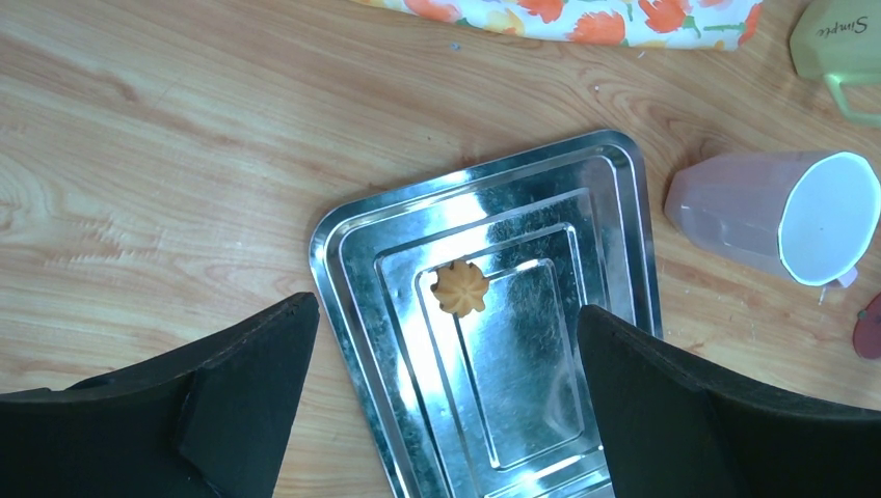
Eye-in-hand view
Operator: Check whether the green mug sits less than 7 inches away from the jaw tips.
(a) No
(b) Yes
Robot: (a)
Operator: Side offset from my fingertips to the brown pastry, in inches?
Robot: 0.3 inches to the right
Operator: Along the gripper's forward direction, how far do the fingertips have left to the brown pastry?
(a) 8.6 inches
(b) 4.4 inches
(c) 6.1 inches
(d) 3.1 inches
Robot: (b)
